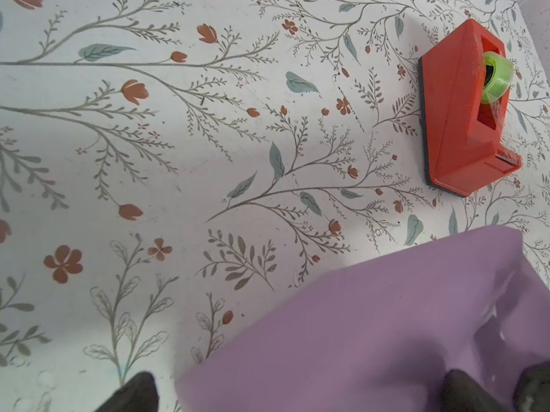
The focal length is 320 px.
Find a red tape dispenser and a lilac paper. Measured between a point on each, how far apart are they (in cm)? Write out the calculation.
Red tape dispenser: at (465, 68), depth ~ 30.8 cm
Lilac paper: at (333, 406), depth ~ 7.8 cm
Offset across the image ~ 23.0 cm
Depth offset = 30.8 - 7.8 = 23.0 cm
Total distance = sqrt(offset across the image**2 + depth offset**2) = sqrt(23.0**2 + 23.0**2) = 32.5 cm
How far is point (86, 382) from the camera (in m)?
0.156
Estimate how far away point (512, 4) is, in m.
0.575
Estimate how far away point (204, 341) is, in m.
0.186
